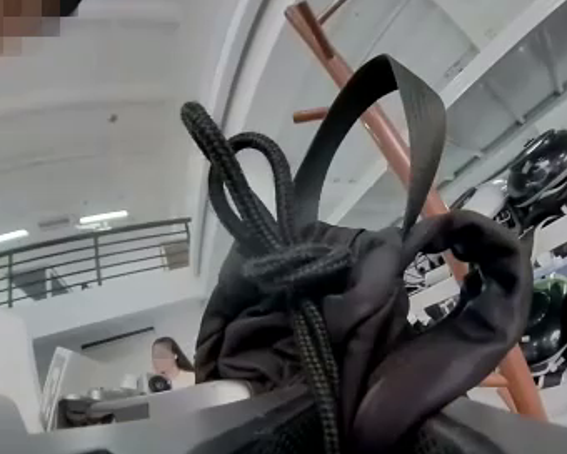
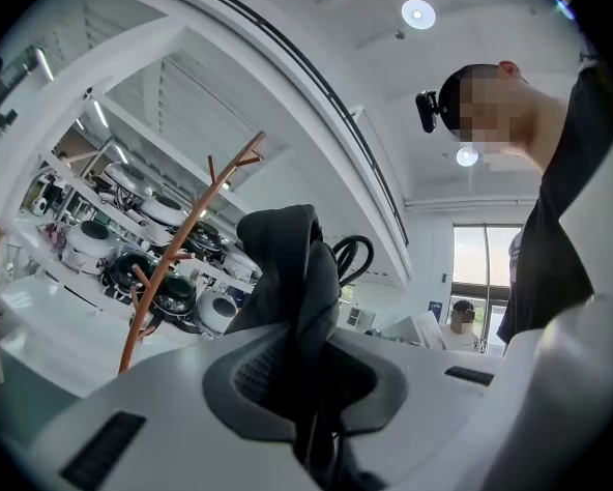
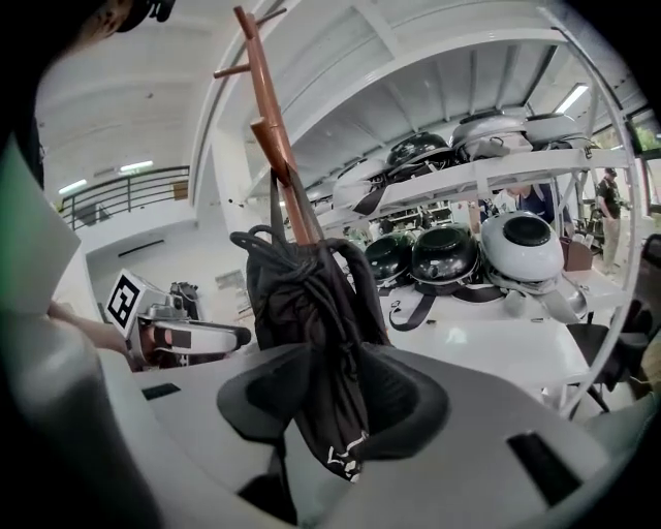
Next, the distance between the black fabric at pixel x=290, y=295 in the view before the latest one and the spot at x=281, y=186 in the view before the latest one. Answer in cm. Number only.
244.0
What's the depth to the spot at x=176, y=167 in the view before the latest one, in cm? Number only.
71.7
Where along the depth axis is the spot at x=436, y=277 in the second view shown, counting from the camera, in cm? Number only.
319.8
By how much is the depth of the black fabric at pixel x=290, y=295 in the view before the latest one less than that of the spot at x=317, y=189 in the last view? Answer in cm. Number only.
77.7
